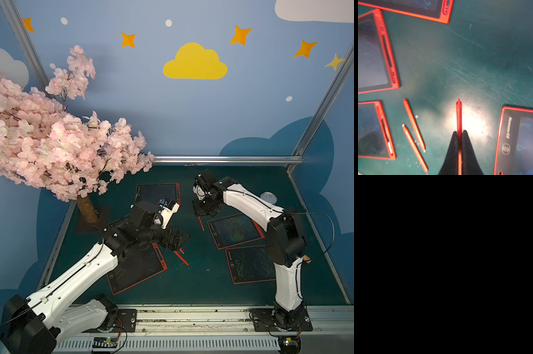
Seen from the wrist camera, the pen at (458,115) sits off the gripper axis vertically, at 2.6 cm up.
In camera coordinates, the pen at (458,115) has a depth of 8.4 cm.
